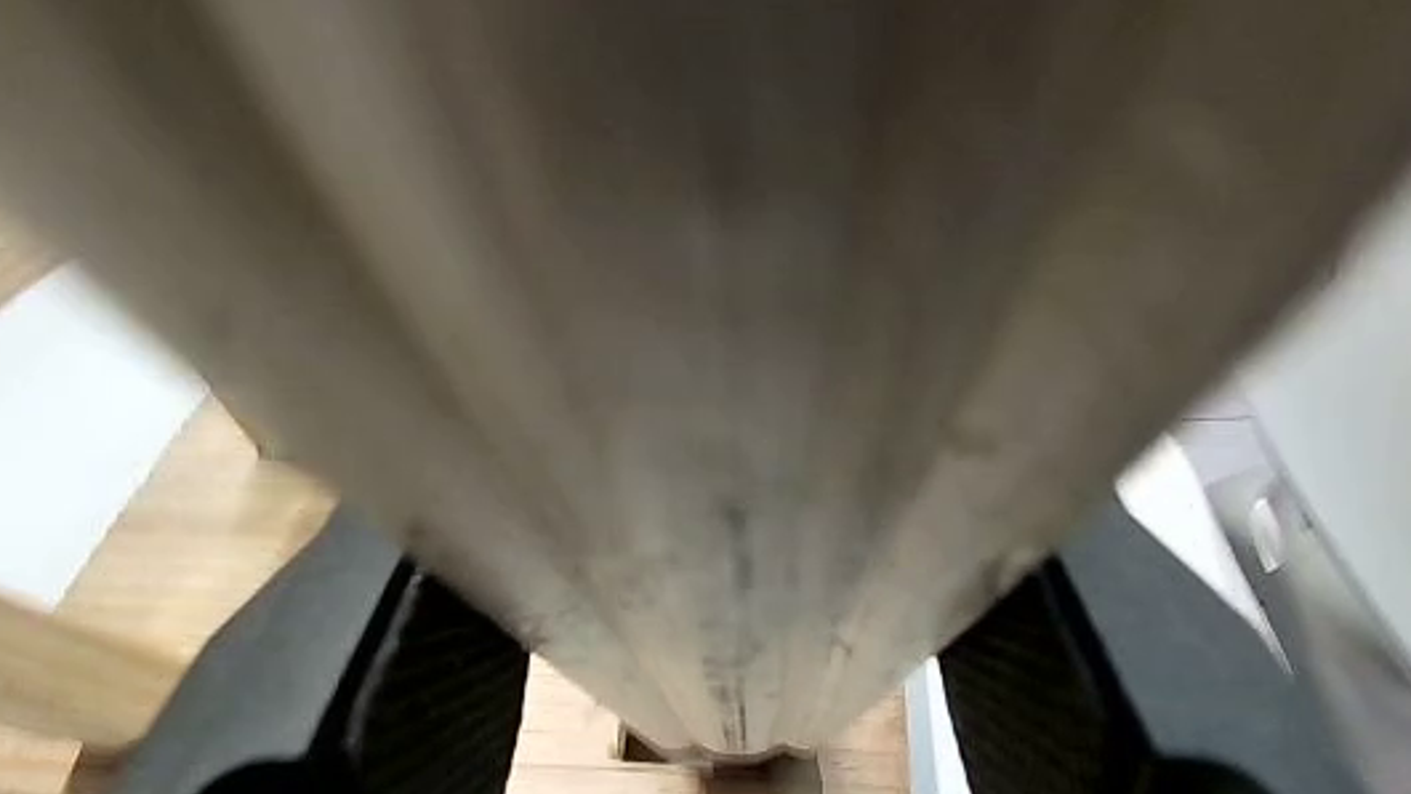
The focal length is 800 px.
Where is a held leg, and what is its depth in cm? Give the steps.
Location: (685, 182)
Endpoints: (9, 201), (1377, 201)
Size in pixels = 1377 - 9 = 1368 px
True size ~ 6.2 cm
Distance from the camera = focal length * true size / size in pixels = 800 * 6.2 / 1368 = 3.6 cm
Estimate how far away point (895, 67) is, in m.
0.032
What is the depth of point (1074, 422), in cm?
4.7
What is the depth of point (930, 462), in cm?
5.0
